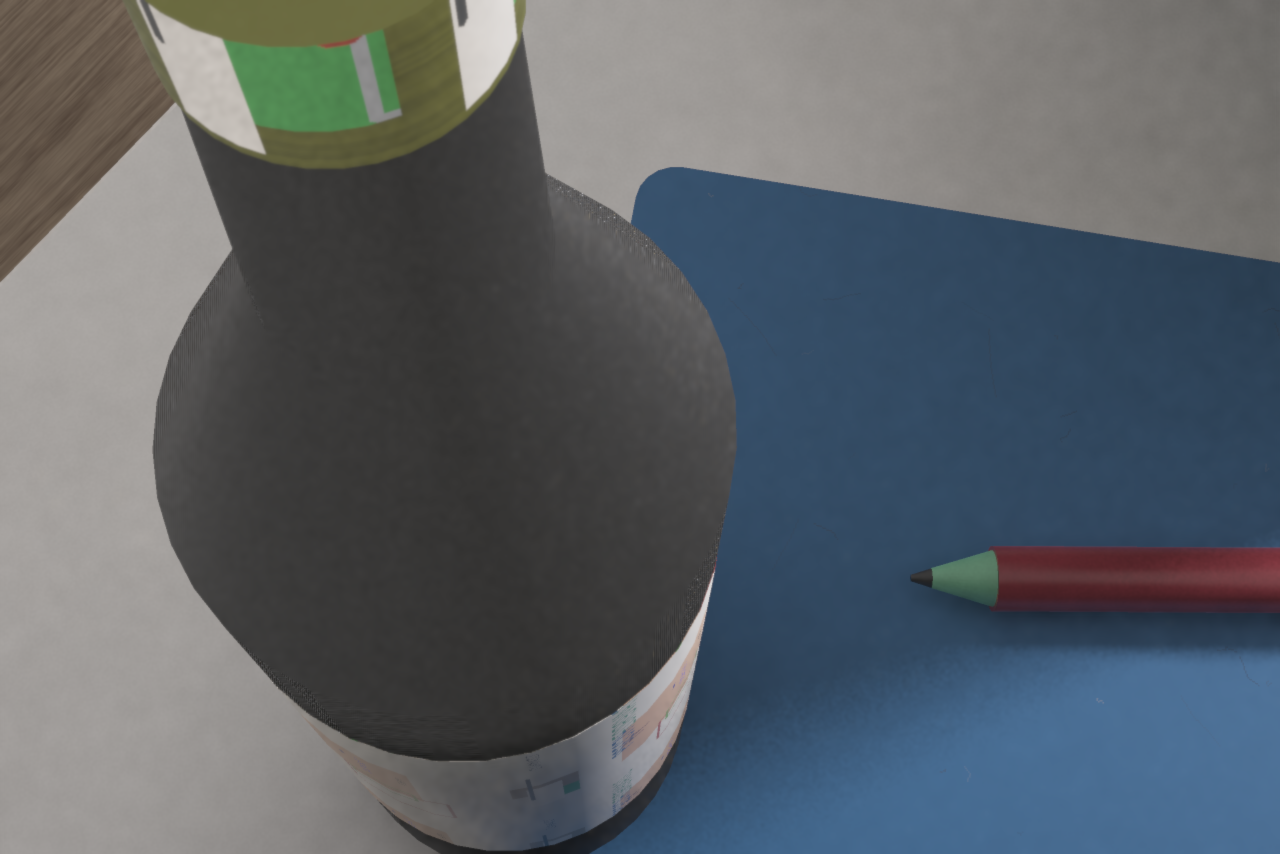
the bottle near (x=437, y=420) or the point at (x=662, y=707) in front = The bottle near (x=437, y=420).
viewer distance to the point at (x=176, y=381) = 218 mm.
relative depth the point at (x=510, y=851) wrt the point at (x=495, y=474) = 169 mm.
the point at (x=1131, y=574) vs the point at (x=265, y=278) farther = The point at (x=1131, y=574).
the point at (x=508, y=846) depth value = 349 mm.
